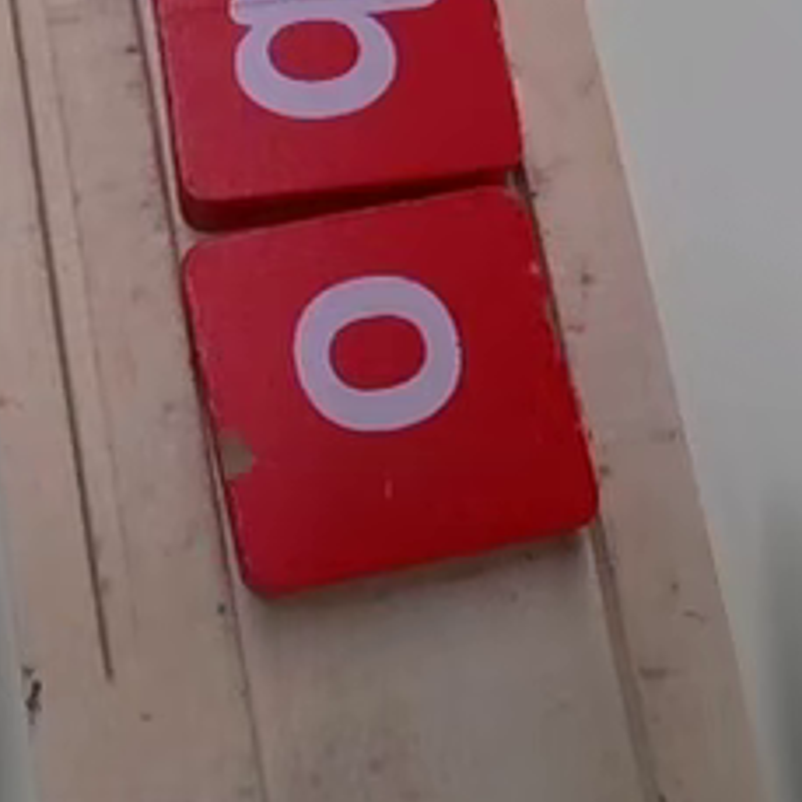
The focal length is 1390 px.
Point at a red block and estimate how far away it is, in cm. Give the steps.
Location: (379, 351)
Endpoints: (210, 424), (560, 352)
Span in the image = sqrt((560 - 210)**2 + (424 - 352)**2) = 357 px
True span ~ 2.7 cm
Distance = focal length * true span / span in the image = 1390 * 2.7 / 357 = 10.5 cm
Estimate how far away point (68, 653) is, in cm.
10.6
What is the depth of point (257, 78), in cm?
11.1
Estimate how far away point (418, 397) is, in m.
0.105
